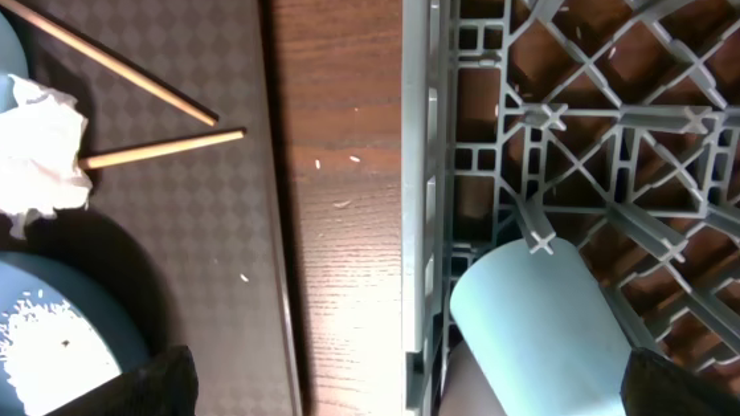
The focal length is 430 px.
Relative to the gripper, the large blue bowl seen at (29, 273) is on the left.
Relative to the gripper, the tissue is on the left.
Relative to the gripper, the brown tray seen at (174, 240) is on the left.
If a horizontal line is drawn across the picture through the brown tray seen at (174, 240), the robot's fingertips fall below it.
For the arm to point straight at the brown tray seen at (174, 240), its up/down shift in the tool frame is 68 millimeters down.
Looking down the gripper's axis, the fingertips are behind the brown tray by 208 millimeters.
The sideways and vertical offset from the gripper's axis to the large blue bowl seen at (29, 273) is 267 millimeters to the left and 80 millimeters down.
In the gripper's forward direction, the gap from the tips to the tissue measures 202 millimeters.
